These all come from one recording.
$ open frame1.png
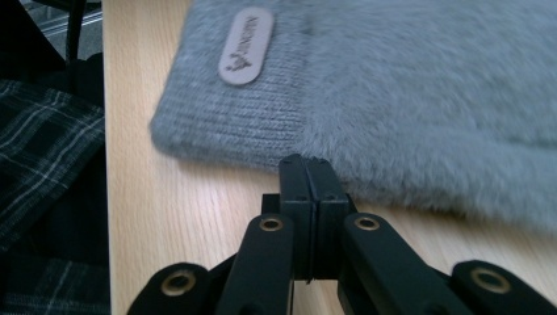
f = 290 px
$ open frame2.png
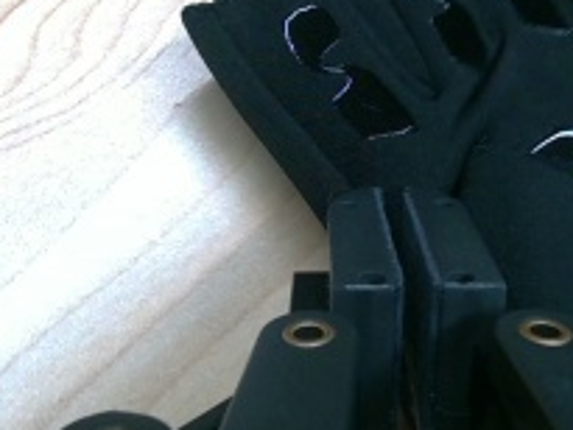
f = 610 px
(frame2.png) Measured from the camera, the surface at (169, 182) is 12 centimeters away.
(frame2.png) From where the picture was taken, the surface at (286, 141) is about 11 centimeters away.
